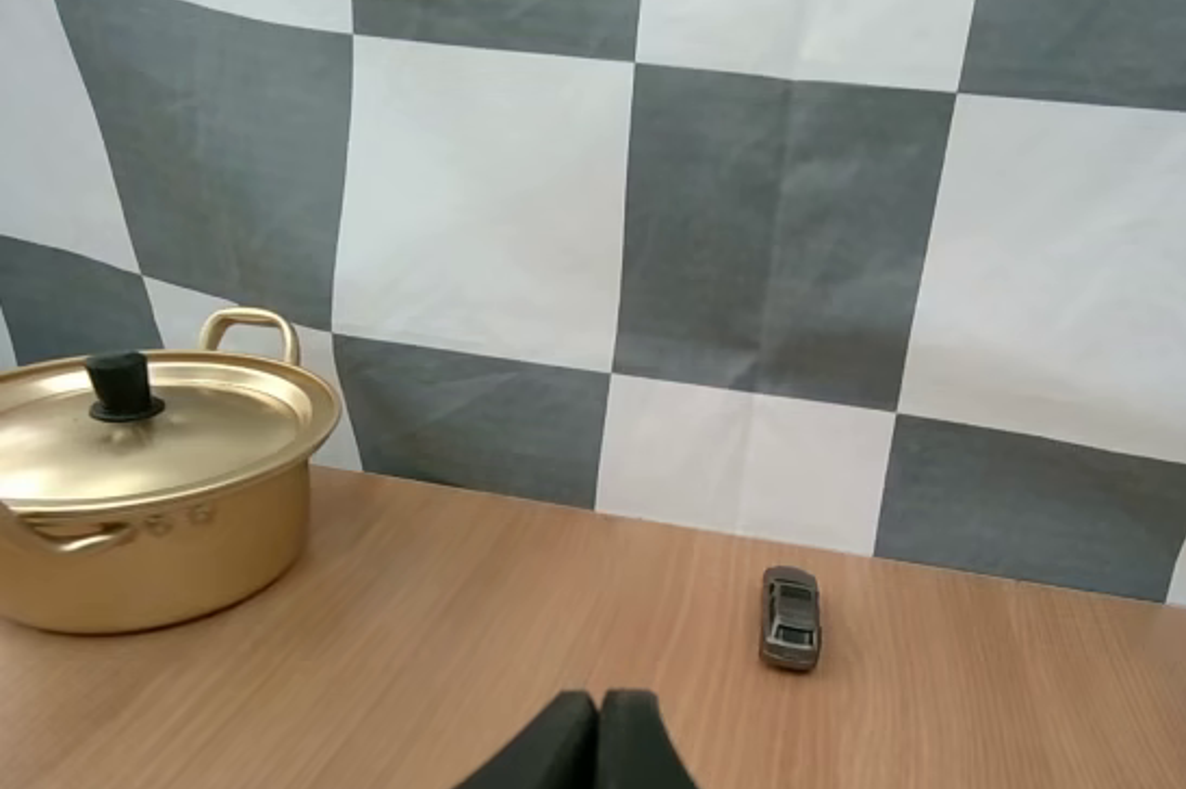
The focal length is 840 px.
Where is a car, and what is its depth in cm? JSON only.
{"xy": [790, 618], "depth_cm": 36.7}
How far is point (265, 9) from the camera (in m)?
0.436
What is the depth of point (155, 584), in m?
0.334
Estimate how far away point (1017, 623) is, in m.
0.418
